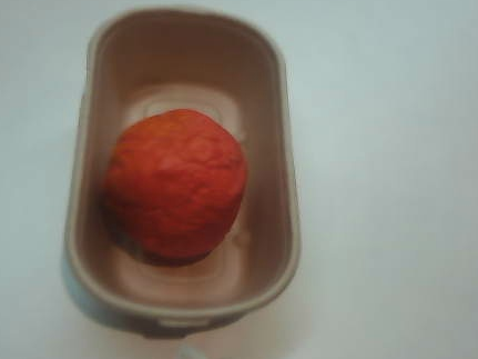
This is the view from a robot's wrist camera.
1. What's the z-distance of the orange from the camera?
About 233 mm from the camera.
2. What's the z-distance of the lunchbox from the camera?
Its depth is about 318 mm.
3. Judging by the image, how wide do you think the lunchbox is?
It measures about 113 mm.
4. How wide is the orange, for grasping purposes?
Close to 67 mm.
